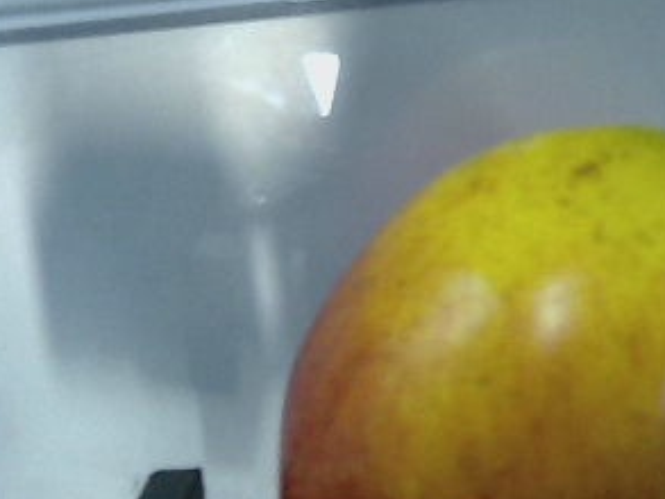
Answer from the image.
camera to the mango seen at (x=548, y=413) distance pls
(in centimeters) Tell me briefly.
From the viewpoint of this photo, the mango seen at (x=548, y=413) is 12.4 cm away.
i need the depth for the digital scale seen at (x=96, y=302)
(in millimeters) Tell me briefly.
The digital scale seen at (x=96, y=302) sits 190 mm from the camera.
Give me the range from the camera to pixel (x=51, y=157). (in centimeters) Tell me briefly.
The camera sees pixel (x=51, y=157) at a depth of 17.8 cm.
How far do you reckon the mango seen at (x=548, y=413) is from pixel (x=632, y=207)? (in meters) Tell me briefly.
The segment joining the mango seen at (x=548, y=413) and pixel (x=632, y=207) has a length of 0.027 m.
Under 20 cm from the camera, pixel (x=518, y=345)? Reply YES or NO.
YES.
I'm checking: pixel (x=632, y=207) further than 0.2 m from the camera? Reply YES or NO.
NO.
